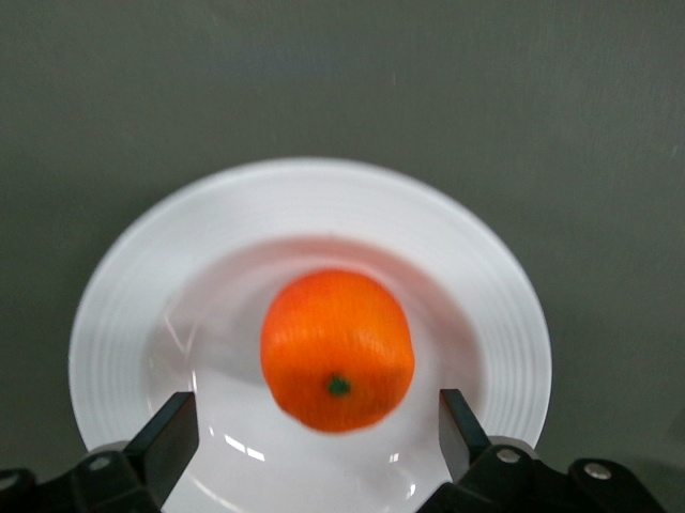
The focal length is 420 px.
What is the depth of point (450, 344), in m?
0.203
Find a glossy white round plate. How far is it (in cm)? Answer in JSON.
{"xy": [139, 278], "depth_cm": 17.5}
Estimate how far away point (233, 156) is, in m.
0.192
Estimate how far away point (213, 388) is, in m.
0.214
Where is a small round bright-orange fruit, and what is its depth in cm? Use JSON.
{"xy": [337, 363], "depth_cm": 15.8}
